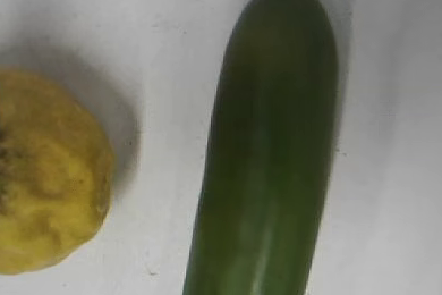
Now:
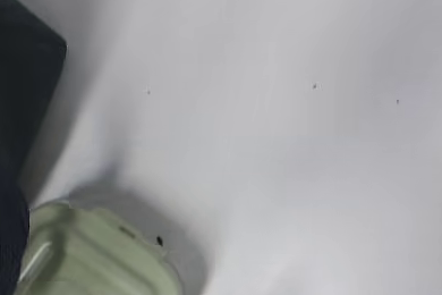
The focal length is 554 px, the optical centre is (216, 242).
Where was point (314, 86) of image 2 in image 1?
out of view
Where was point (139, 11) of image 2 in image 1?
out of view
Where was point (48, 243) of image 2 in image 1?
out of view
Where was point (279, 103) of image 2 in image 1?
out of view
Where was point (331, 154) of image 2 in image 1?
out of view
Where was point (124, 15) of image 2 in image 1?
out of view
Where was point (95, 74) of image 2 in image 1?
out of view
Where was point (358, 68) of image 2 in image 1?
out of view
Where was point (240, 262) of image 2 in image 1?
out of view
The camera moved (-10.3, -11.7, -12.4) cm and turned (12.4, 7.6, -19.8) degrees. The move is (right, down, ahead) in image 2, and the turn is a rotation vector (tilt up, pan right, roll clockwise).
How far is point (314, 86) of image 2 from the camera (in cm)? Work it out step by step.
Match in image 1: out of view, so can't triangulate
Depth: about 33.9 cm
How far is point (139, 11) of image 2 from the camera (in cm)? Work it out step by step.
Match in image 1: out of view, so can't triangulate
Depth: about 35.0 cm
